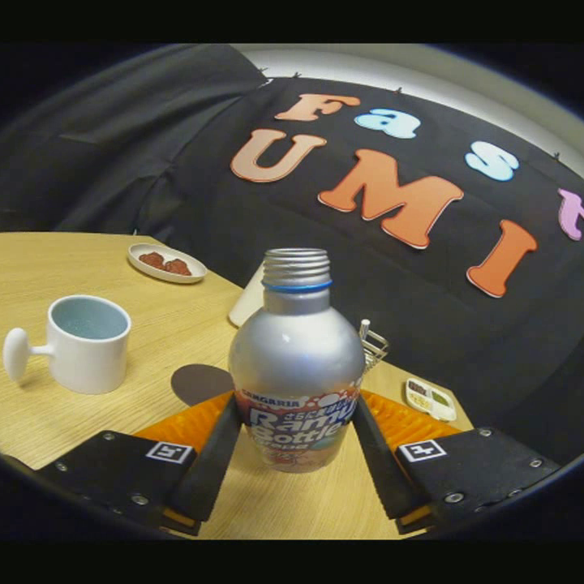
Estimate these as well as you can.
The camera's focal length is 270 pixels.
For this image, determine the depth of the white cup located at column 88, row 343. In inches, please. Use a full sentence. Along the camera's viewing axis, the white cup located at column 88, row 343 is 5.9 inches out.
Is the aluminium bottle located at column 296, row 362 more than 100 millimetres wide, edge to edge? Nope
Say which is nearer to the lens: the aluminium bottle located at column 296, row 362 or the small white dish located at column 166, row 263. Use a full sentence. Between the aluminium bottle located at column 296, row 362 and the small white dish located at column 166, row 263, the one more in the foreground is the aluminium bottle.
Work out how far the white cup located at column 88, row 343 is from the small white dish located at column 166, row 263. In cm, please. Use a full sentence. Going straight from the white cup located at column 88, row 343 to the small white dish located at column 166, row 263 covers 43.5 centimetres.
